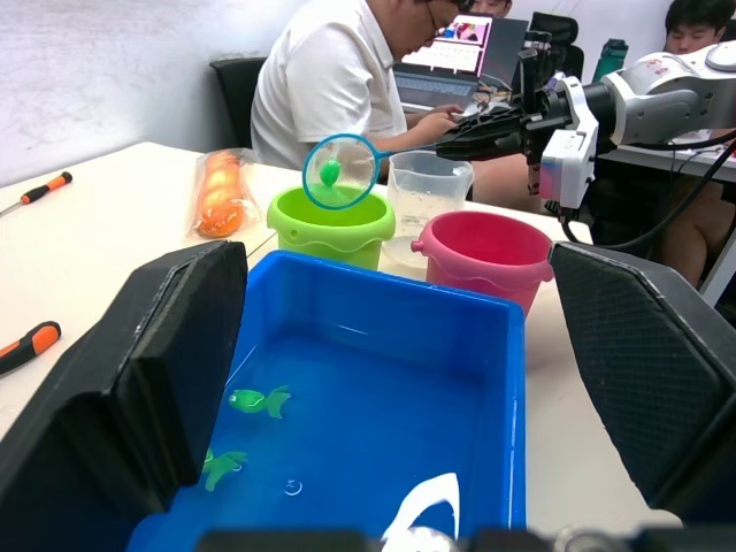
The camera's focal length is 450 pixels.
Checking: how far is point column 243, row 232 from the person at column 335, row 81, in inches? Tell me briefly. Approximately 19.5 inches.
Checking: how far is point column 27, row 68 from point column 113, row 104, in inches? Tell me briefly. Approximately 5.5 inches.
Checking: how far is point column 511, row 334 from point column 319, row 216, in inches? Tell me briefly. Approximately 8.4 inches.
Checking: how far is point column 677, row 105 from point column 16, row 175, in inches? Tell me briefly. Approximately 30.8 inches.
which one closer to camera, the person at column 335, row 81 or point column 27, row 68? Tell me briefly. Should be point column 27, row 68.
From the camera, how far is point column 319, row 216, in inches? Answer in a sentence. Point column 319, row 216 sits about 16.5 inches away.
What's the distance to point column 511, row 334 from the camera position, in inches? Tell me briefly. 10.9 inches.
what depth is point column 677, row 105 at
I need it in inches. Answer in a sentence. Point column 677, row 105 sits about 12.8 inches away.
